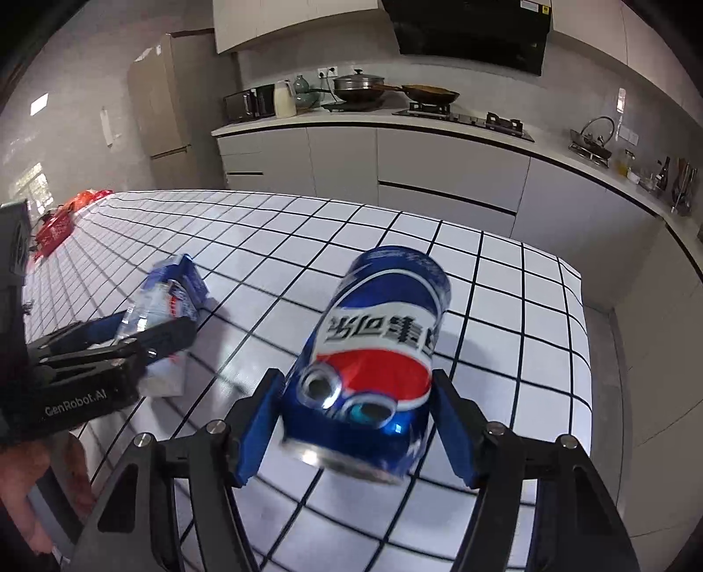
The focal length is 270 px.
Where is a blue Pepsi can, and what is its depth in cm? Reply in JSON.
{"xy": [355, 410], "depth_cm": 7.8}
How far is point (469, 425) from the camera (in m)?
0.071
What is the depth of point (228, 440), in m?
0.063
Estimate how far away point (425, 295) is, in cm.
11.1
